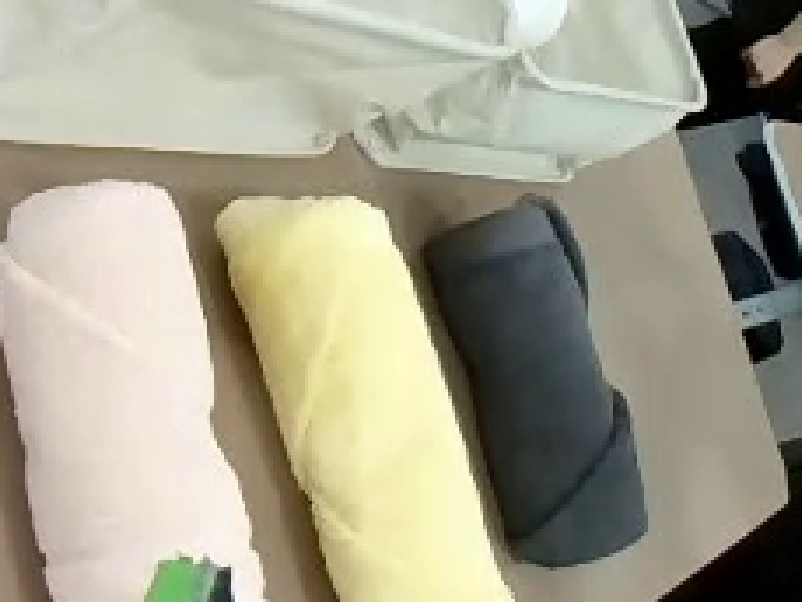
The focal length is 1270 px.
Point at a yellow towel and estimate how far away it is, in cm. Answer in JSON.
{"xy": [323, 288], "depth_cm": 54.9}
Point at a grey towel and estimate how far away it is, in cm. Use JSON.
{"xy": [502, 271], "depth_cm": 70.9}
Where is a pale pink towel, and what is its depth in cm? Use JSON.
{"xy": [131, 481], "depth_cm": 41.0}
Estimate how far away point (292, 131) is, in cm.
63.6
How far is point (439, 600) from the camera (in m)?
0.537
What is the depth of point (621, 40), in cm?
93.0
